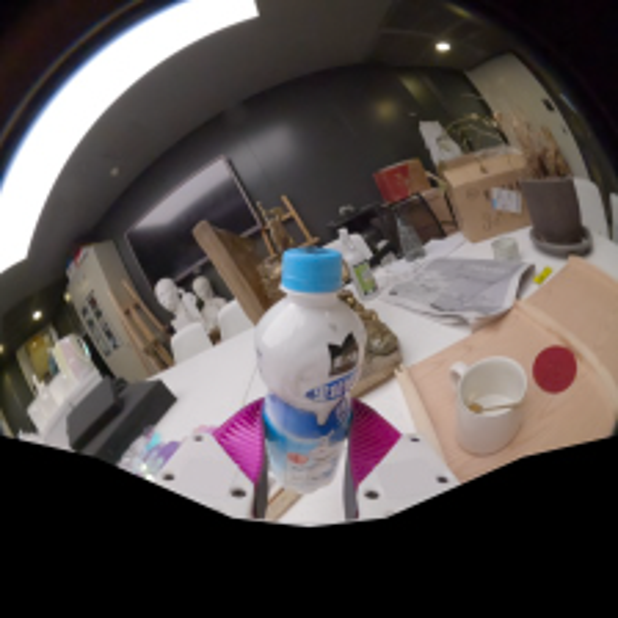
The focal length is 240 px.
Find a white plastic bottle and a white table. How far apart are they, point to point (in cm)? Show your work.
White plastic bottle: pixel (310, 360), depth ≈ 8.9 cm
White table: pixel (384, 406), depth ≈ 33.8 cm
Difference in the image plane ≈ 17.6 cm
Depth difference = 33.8 - 8.9 = 24.9 cm
Total distance = sqrt(difference in the image plane^2 + depth difference^2) = sqrt(17.6^2 + 24.9^2) = 30.5 cm
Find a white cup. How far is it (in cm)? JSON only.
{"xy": [489, 401], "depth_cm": 22.1}
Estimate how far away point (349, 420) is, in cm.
11.5
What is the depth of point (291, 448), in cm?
11.1
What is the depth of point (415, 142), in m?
1.963
